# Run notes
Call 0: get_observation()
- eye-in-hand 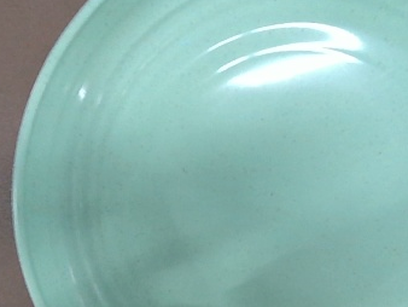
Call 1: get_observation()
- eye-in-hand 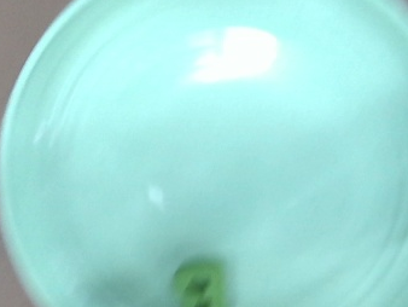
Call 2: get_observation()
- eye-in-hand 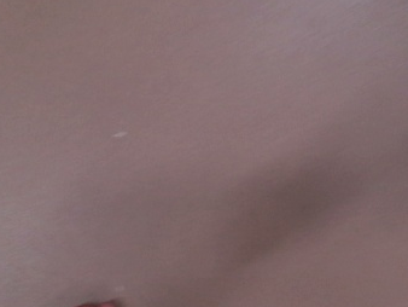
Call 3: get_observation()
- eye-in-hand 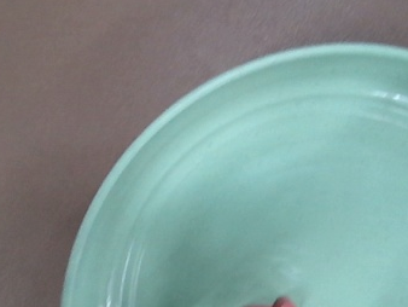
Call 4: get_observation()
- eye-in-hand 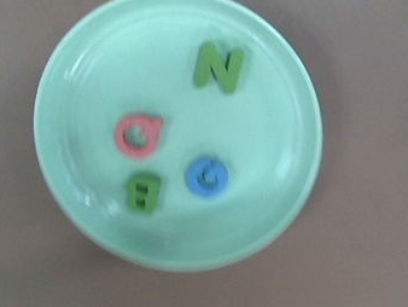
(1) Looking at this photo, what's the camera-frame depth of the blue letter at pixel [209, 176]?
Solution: ~350 mm.
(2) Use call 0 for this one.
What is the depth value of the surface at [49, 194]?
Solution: ~164 mm.
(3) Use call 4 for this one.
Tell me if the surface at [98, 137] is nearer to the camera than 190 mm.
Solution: No.
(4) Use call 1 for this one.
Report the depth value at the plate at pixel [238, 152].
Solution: ~214 mm.
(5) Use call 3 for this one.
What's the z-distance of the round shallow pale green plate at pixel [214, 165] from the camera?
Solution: ~175 mm.
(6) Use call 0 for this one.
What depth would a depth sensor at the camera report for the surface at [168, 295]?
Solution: ~181 mm.
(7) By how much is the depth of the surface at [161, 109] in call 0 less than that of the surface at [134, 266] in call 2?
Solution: 62 mm.
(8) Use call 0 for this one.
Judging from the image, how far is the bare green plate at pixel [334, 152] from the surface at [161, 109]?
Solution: ~65 mm.
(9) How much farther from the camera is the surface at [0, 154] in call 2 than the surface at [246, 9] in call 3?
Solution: 54 mm.
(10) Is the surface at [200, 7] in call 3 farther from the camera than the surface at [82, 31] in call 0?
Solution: Yes.
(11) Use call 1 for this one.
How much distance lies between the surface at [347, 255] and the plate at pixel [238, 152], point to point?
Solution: ~72 mm.
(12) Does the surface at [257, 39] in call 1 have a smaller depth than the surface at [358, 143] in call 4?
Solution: Yes.
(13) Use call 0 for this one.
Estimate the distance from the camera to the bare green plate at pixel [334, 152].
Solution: ~169 mm.
